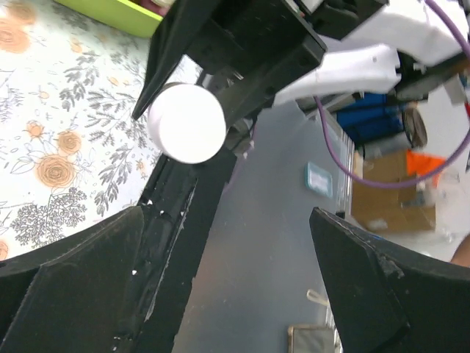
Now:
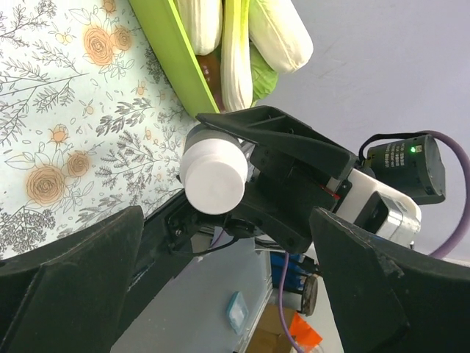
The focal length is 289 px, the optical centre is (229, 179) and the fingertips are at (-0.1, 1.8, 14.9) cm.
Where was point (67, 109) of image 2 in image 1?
[24, 106]
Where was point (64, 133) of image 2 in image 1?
[38, 126]
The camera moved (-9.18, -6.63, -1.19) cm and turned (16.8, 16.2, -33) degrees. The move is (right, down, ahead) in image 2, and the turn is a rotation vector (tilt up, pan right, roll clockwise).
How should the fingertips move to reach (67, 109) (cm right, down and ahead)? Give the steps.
Match in image 1: (24, 106)
Lens distortion: small
Without the rotation = (24, 106) rotated by (-16.8, -16.2, 33) degrees = (-29, 43)
Shift in x = -29 - 67 = -96 px
Pixels from centre = -29 - 229 = -258 px
Depth = (focal length · move right - pixels from centre · move ahead) / shift = (289 · (-9.18) - (-258) · (-1.19)) / (-96) = (-2653.02 - 307.02) / (-96) = -2960.04 / (-96) = 30.8 cm
Right of the camera ≈ -17.5 cm
Down from the camera ≈ -7.5 cm
Offset = (right, down, depth) - fingertips = (-17.5, -7.5, 30.8) - (-0.1, 1.8, 14.9) = (-17.4, -9.3, 15.9) cm
Is that point where the fingertips would close? no
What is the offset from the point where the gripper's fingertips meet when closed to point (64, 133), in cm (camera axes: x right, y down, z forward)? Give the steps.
Match in image 1: (38, 126)
Lens distortion: small
Without the rotation = (38, 126) rotated by (-16.8, -16.2, 33) degrees = (-32, 68)
Shift in x = -32 - 64 = -96 px
Pixels from centre = -32 - 229 = -261 px
Depth = (focal length · move right - pixels from centre · move ahead) / shift = (289 · (-9.18) - (-261) · (-1.19)) / (-96) = (-2653.02 - 310.59) / (-96) = -2963.61 / (-96) = 30.9 cm
Right of the camera ≈ -17.9 cm
Down from the camera ≈ -4.9 cm
Offset = (right, down, depth) - fingertips = (-17.9, -4.9, 30.9) - (-0.1, 1.8, 14.9) = (-17.8, -6.7, 16.0) cm
Is that point where the fingertips would close? no
